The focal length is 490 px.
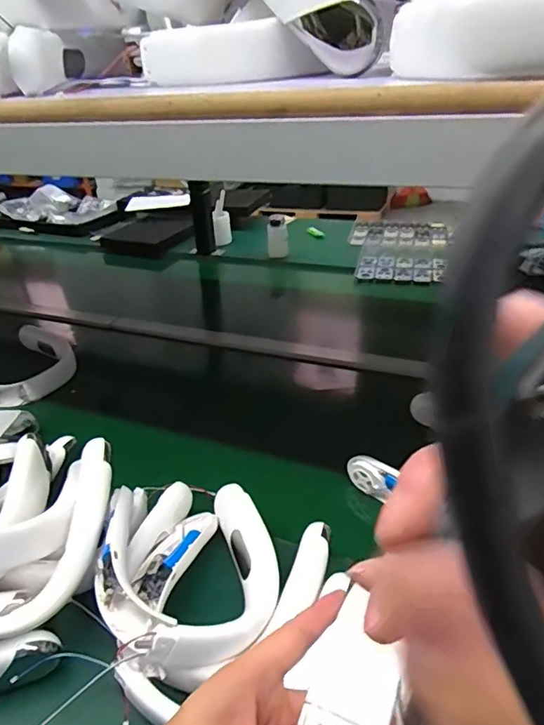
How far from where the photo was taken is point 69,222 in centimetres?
173.4

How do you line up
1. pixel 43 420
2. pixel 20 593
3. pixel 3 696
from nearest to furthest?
1. pixel 3 696
2. pixel 20 593
3. pixel 43 420

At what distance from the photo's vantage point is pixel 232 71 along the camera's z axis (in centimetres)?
49.0

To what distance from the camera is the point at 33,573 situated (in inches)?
19.10

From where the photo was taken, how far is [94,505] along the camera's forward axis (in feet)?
1.60

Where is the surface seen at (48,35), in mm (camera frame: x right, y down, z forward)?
(-201, -292, 448)

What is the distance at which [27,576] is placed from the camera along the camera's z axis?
0.48m

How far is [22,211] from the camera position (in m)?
1.80

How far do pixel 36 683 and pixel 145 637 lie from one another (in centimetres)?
15.1

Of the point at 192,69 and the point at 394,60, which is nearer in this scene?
the point at 394,60

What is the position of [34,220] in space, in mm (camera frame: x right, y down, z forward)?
(-882, -521, 1804)

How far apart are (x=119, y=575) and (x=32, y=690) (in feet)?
0.49

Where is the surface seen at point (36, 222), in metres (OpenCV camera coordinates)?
(-0.868, -0.512, 1.792)

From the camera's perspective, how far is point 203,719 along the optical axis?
0.22 meters

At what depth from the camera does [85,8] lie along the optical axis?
0.47m

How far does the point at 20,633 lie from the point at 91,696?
88 millimetres

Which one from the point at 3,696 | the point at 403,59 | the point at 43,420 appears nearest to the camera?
the point at 403,59

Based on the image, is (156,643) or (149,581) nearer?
(156,643)

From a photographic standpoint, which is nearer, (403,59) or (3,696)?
(403,59)

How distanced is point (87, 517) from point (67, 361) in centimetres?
48.4

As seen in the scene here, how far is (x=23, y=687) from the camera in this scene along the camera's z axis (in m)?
0.43

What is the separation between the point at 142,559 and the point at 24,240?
66.15 inches

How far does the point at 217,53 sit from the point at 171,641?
1.700 ft
